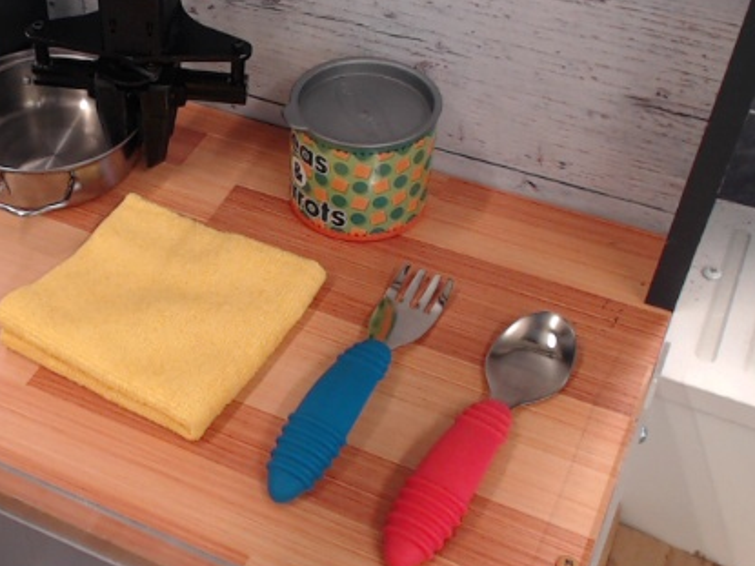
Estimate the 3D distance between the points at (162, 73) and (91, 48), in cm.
3.4
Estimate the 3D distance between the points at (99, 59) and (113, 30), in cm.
2.6
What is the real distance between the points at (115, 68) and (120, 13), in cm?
3.6
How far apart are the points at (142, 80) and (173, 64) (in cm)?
1.7
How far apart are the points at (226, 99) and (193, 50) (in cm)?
3.1
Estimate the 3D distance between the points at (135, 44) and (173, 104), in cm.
3.4
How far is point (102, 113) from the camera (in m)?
0.517
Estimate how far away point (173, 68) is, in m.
0.503
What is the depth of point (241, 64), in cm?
50.0
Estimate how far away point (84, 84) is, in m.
0.518
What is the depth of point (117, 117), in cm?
51.8
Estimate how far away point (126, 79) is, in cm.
51.2
